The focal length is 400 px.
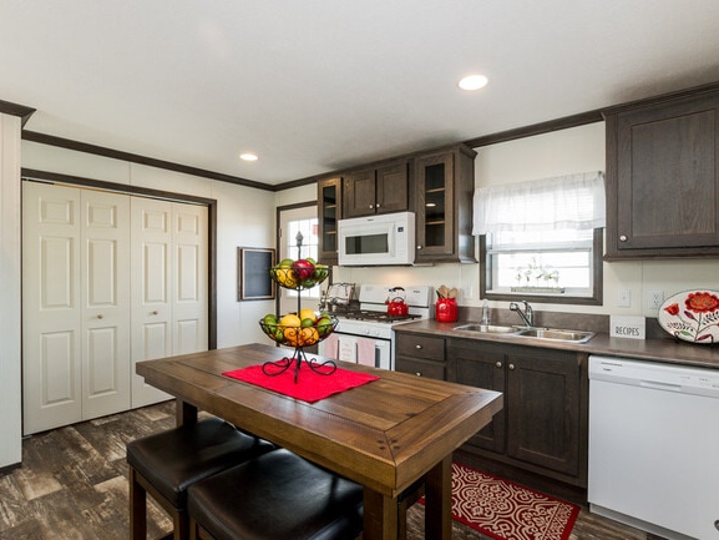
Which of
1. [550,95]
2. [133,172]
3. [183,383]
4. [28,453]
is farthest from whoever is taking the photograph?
[133,172]

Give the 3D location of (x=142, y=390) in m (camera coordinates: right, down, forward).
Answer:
(-2.09, 1.17, 3.90)

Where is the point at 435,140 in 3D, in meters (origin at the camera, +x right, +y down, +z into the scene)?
(0.63, -1.07, 3.26)

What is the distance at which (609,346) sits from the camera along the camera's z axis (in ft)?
7.17

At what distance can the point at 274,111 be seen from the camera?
2.73 metres

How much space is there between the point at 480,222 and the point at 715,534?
2.20m

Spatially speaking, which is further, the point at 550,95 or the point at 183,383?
the point at 550,95

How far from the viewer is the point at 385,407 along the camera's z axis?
1259mm

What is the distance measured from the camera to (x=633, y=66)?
6.74ft

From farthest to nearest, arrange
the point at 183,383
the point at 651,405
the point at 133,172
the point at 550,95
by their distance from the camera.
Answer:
1. the point at 133,172
2. the point at 550,95
3. the point at 651,405
4. the point at 183,383

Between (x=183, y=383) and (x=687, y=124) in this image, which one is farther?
(x=687, y=124)

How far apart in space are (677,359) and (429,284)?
1936mm

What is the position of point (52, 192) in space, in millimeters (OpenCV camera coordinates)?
(-2515, -634, 3342)

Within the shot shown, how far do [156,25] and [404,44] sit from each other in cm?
112

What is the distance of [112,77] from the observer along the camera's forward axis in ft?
7.47

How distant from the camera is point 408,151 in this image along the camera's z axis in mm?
3577

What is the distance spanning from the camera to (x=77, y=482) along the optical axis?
2.56m

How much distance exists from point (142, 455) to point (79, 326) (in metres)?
2.41

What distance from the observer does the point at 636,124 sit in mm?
2267

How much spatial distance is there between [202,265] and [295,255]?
1.05 metres

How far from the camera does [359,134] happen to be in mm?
3154

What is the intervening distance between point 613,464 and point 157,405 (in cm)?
385

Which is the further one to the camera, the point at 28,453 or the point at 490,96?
the point at 28,453
